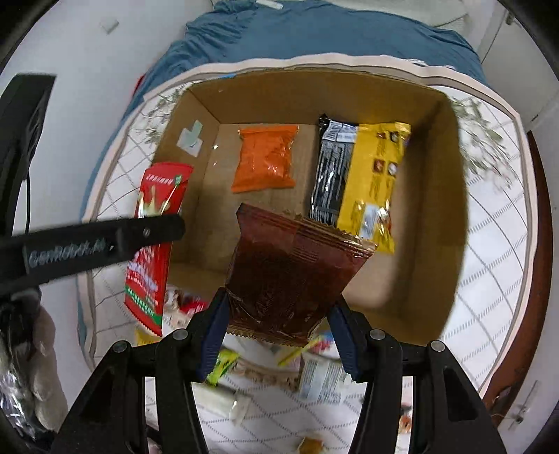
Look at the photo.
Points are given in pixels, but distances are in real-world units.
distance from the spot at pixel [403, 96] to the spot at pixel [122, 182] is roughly 46.4 centimetres
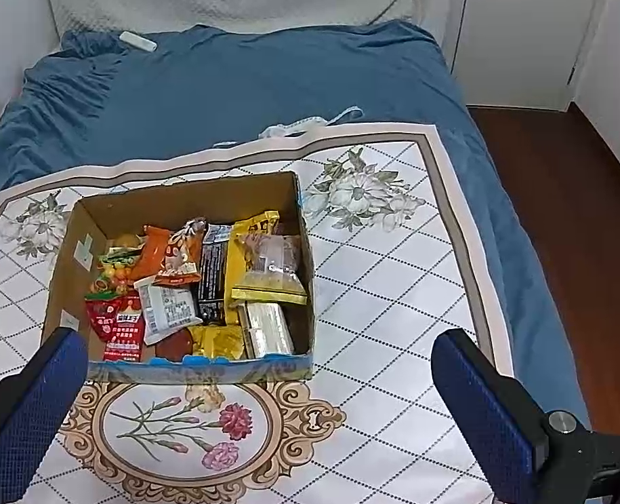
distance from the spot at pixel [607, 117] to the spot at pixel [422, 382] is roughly 199.8 centimetres
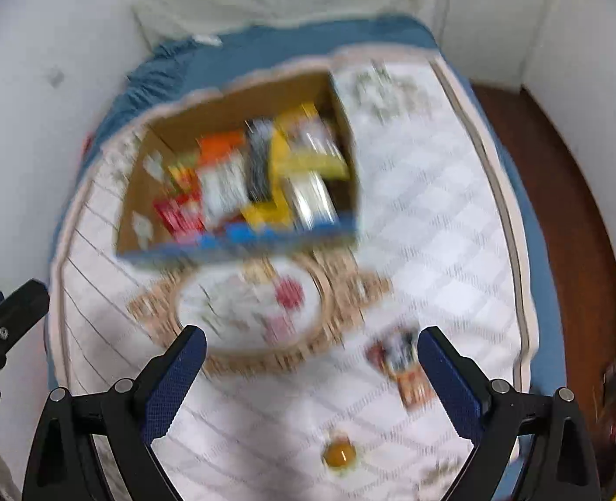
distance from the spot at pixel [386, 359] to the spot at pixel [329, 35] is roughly 125.3 centimetres
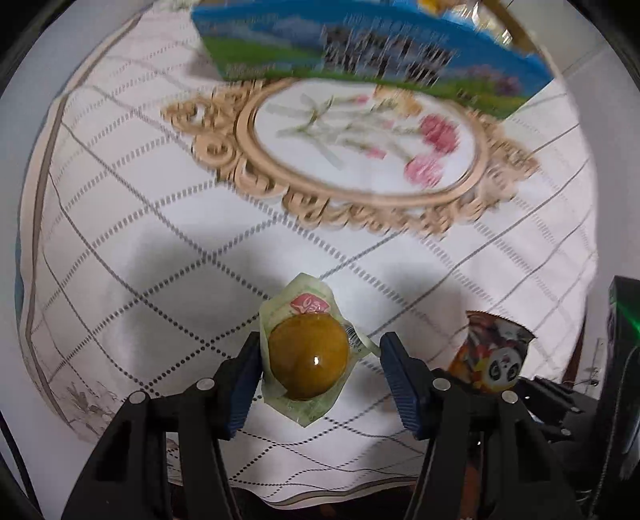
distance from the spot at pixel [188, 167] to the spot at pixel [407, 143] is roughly 20.7 centimetres
